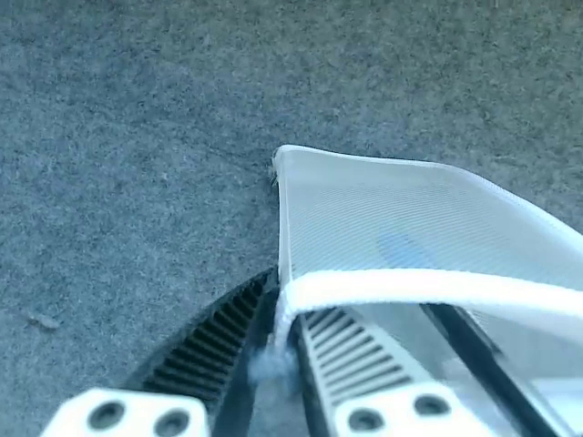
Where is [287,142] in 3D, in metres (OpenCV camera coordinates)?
(-0.004, -0.055, 0.297)

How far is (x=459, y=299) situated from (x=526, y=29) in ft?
0.91

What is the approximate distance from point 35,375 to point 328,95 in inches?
11.19

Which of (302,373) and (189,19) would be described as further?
(189,19)

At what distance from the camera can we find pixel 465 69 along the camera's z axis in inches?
11.65

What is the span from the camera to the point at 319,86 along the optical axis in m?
0.30

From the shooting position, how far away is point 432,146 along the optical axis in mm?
290

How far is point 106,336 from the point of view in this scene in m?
0.28

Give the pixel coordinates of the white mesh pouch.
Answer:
(392, 228)

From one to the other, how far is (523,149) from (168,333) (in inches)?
10.86

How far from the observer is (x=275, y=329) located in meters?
0.11

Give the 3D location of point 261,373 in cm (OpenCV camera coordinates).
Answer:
(-0.7, 3.8, 10.1)

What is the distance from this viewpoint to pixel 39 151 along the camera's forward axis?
1.006ft

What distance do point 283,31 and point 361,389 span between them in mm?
286

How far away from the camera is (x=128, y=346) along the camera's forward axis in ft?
0.93

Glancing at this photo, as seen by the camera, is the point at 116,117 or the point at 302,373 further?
the point at 116,117

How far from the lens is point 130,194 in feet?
0.98

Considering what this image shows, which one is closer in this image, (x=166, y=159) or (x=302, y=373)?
(x=302, y=373)
